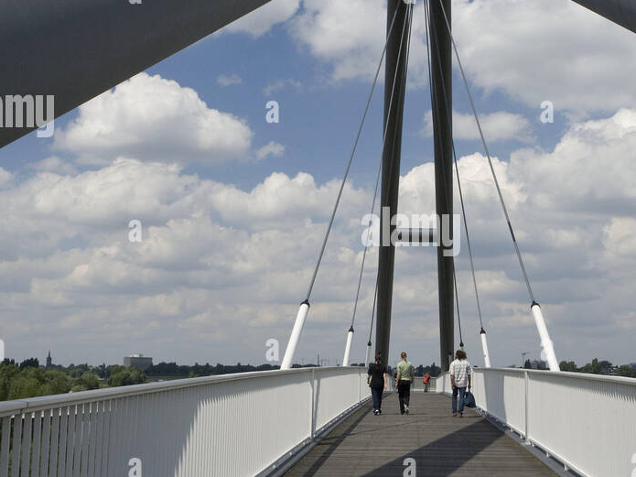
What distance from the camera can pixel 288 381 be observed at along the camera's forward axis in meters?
11.5

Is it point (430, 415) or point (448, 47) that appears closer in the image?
point (430, 415)

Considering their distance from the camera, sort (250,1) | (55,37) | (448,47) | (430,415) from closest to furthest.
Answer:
(55,37), (250,1), (430,415), (448,47)

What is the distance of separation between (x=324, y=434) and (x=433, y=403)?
10.1m

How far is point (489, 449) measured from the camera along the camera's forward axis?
498 inches

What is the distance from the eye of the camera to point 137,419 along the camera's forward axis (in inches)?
220

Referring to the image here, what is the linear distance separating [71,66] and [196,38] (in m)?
2.61

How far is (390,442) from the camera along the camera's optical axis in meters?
13.6

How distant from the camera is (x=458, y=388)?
62.0ft

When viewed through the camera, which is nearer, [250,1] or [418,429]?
[250,1]

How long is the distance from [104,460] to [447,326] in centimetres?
2976

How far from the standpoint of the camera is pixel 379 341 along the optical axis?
3581 cm

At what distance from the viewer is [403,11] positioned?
77.6ft

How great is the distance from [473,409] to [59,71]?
715 inches

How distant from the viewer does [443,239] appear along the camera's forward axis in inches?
1229

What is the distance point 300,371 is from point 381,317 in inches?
918

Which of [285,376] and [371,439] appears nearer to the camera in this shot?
[285,376]

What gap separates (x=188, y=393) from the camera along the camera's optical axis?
6.69 meters

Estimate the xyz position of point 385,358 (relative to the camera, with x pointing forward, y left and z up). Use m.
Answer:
(38.31, -2.82, -4.99)

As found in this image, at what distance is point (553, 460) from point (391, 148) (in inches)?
744

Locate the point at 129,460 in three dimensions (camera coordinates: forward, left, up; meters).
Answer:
(5.39, 1.07, -1.27)

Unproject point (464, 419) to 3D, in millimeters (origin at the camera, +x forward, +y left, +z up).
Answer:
(18218, -2922, -3623)

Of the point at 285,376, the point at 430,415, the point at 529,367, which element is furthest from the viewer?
the point at 430,415
